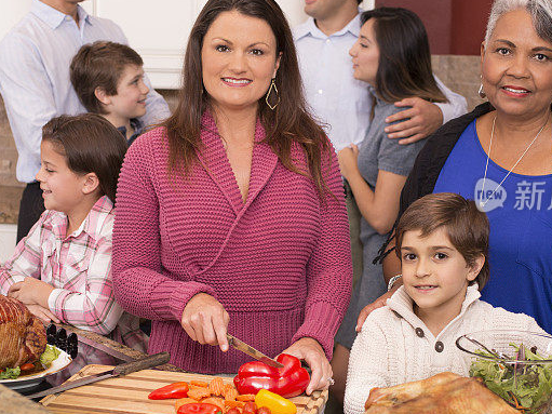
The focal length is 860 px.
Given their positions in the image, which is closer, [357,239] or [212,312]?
[212,312]

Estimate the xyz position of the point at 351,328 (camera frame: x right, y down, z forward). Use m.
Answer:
(0.27, 0.43, 3.10)

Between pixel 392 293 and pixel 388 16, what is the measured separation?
1361 mm

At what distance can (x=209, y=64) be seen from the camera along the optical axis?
1745 mm

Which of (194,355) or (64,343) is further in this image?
(194,355)

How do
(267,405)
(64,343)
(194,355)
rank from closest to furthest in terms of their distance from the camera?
1. (267,405)
2. (64,343)
3. (194,355)

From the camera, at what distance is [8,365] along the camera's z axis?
4.44ft

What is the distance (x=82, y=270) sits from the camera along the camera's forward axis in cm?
215

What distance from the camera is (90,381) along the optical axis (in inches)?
52.1

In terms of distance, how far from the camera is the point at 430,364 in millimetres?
1624

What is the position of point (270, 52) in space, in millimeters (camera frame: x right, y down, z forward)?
(-11, -317, 1766)

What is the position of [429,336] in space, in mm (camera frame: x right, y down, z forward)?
(296, 250, 1664)

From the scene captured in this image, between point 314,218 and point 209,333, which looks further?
point 314,218

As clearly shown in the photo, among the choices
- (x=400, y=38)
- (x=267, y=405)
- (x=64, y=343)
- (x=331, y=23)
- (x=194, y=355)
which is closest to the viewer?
(x=267, y=405)

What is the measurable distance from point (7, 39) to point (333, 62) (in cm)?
122

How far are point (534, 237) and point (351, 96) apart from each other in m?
1.64

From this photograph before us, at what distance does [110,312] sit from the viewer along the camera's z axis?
79.7 inches

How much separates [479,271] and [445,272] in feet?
0.30

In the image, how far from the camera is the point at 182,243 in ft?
5.67

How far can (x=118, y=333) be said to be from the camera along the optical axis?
2111 mm

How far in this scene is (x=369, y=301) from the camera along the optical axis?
118 inches

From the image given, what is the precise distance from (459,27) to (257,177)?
215 cm

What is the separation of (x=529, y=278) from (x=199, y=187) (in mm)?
701
